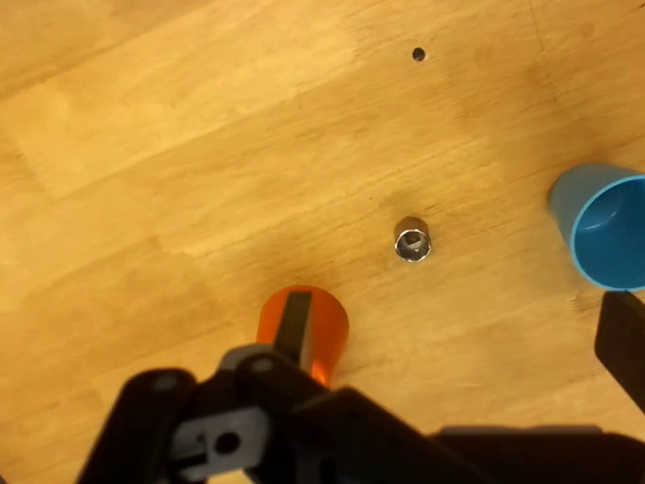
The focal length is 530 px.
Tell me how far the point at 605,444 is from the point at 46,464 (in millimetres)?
587

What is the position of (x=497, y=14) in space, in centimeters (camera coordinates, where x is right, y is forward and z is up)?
(11.8, 35.5, 15.4)

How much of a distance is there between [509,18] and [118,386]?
1.469 ft

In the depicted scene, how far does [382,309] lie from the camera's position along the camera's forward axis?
0.446 metres

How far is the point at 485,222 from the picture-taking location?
0.409m

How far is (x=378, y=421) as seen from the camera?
88 mm

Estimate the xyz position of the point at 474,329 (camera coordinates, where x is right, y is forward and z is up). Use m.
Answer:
(0.129, 0.443, -0.074)

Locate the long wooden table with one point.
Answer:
(173, 154)

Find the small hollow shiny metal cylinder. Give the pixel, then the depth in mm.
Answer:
(412, 238), 406 mm

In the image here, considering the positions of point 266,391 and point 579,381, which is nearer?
point 266,391

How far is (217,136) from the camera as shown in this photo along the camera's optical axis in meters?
0.411

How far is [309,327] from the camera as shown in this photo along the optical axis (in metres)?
0.138

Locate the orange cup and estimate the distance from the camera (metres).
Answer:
(333, 323), 0.417 metres

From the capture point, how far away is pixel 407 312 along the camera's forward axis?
44.4 cm

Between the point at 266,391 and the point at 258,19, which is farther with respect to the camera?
the point at 258,19

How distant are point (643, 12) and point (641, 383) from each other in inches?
12.32

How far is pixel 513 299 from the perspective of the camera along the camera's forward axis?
0.429 m

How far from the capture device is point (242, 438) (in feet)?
0.376

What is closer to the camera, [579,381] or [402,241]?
[402,241]

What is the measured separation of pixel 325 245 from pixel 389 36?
6.45 inches
